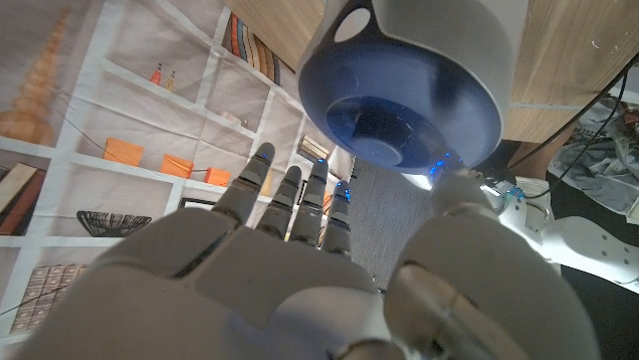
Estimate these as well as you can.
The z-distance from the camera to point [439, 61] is 11.6cm.
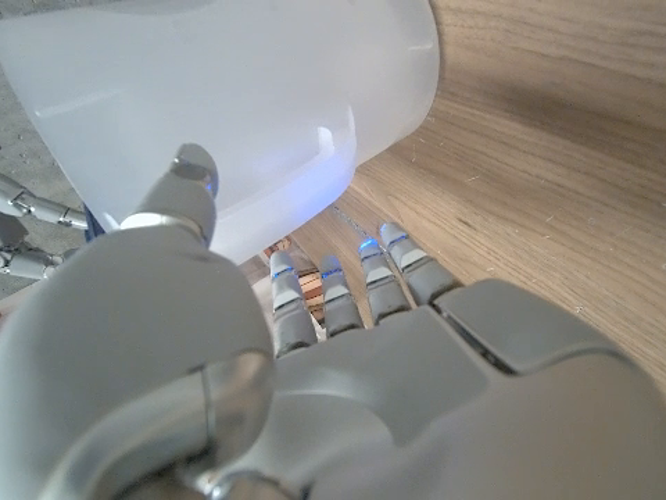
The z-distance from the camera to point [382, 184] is 40.6cm.
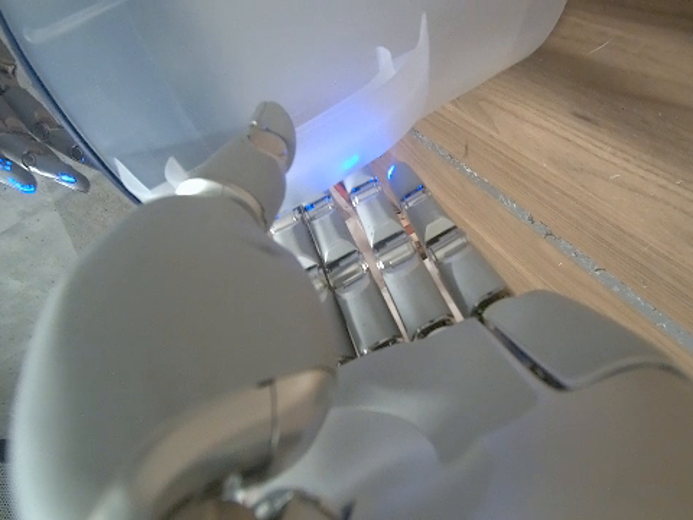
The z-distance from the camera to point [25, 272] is 100.7cm.
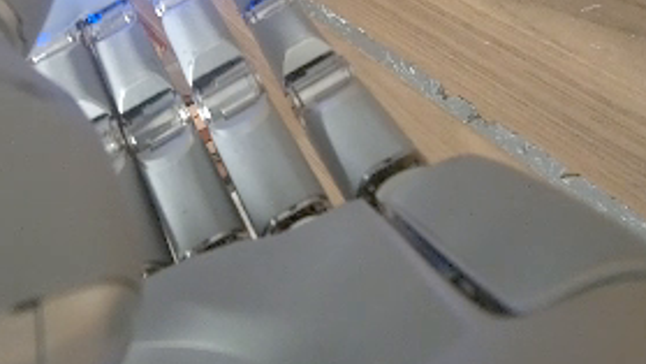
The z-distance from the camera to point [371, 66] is 41.8cm.
